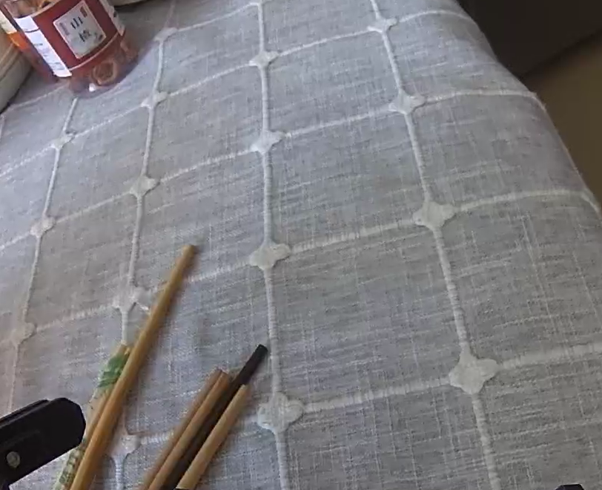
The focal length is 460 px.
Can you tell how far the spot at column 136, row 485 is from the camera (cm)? Measured from the camera, the spot at column 136, row 485 is 20.0 centimetres away.
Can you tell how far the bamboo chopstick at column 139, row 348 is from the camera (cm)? Measured from the camera, the bamboo chopstick at column 139, row 348 is 23.2 centimetres away.
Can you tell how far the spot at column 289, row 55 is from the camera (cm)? Measured from the camera, the spot at column 289, row 55 is 31.7 centimetres away.
